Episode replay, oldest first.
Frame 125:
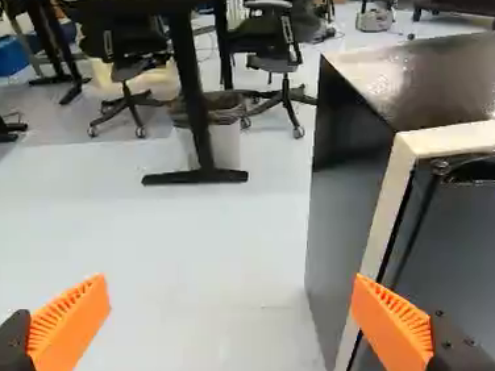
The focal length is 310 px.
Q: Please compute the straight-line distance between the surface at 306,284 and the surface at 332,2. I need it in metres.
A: 4.25
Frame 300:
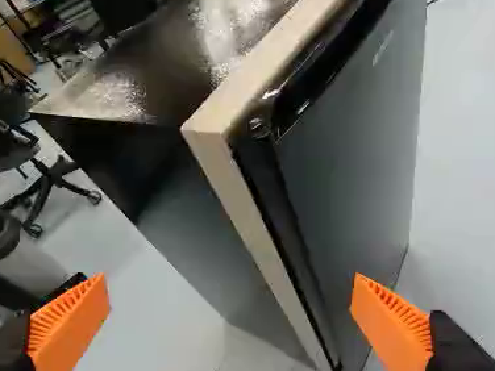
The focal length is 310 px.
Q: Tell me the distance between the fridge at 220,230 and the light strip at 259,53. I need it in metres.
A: 0.21
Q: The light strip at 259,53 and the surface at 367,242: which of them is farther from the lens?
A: surface at 367,242
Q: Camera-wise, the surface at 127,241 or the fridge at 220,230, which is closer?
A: fridge at 220,230
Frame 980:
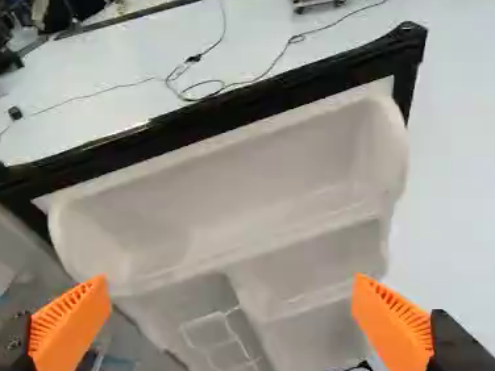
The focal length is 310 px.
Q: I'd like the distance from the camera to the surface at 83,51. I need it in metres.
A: 3.42
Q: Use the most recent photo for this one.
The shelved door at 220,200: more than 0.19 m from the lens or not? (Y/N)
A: Y.
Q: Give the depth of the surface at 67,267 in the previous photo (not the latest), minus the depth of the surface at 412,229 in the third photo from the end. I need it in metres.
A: 0.98
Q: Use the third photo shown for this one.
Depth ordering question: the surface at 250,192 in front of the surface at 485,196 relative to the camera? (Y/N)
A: Y.
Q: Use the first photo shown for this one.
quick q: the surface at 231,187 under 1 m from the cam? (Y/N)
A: N.
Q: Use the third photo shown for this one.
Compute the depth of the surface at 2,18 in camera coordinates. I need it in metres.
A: 4.42
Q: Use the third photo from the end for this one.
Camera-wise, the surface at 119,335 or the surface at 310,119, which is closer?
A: surface at 119,335
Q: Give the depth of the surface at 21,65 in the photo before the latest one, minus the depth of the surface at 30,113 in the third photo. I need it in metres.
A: 1.53
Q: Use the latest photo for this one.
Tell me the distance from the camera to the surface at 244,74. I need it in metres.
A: 2.17
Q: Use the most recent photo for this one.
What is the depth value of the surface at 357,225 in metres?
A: 0.39
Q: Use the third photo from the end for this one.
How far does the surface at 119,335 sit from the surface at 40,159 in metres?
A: 1.50
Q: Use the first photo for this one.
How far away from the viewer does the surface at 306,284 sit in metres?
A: 1.08
